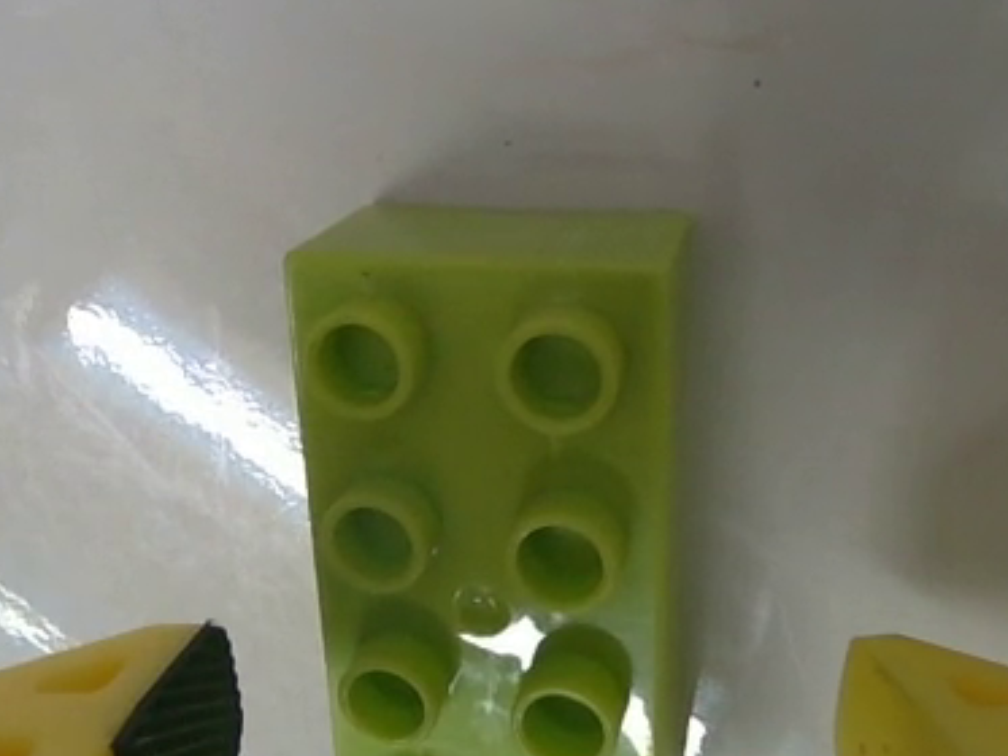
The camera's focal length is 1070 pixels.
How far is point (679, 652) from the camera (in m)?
0.10
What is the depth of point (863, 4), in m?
0.09
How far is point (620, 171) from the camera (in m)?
0.10
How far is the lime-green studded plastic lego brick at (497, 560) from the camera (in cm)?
9.1
